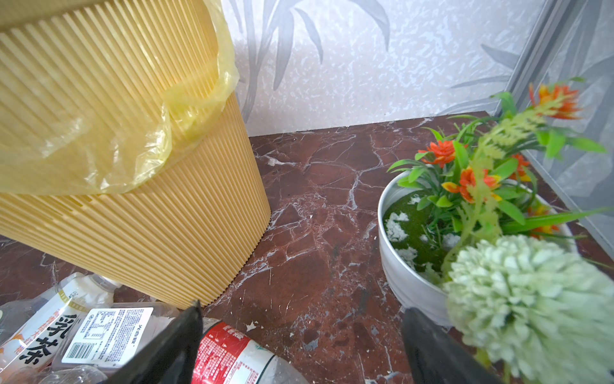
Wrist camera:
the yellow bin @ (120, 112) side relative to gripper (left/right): left
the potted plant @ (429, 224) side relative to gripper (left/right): right
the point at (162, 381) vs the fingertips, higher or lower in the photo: lower
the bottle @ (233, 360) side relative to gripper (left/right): left
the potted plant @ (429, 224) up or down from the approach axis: down
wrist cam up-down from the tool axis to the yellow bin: up by 3 inches
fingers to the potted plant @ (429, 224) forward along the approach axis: 4 inches
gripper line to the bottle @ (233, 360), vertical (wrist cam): down by 5 inches
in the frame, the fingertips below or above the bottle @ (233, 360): above
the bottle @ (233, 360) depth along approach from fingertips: 2 inches
